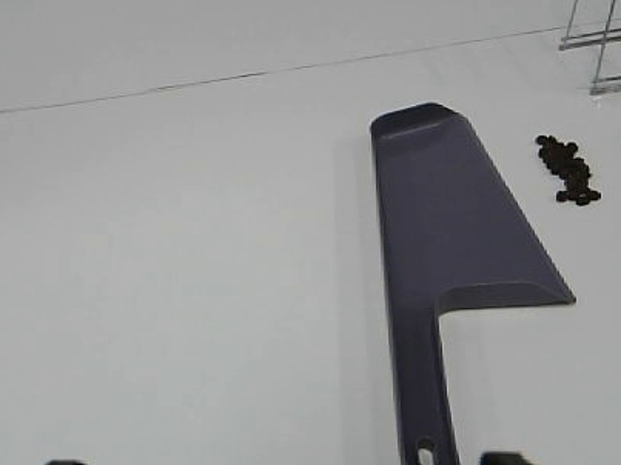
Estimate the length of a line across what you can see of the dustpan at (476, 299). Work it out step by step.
True size ≈ 10.9 cm
Edges: (388, 308), (570, 291)
Apparent size = √((570 - 388)² + (308 - 291)²) = 183 px
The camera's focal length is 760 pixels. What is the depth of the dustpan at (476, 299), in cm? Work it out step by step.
Depth = focal length · true size / apparent size = 760 · 10.9 / 183 = 45.3 cm
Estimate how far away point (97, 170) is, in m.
0.581
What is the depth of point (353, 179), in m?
0.548
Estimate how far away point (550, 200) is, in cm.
51.5
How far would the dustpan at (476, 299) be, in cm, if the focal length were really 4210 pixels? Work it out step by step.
Depth = focal length · true size / apparent size = 4210 · 10.9 / 183 = 250.8 cm
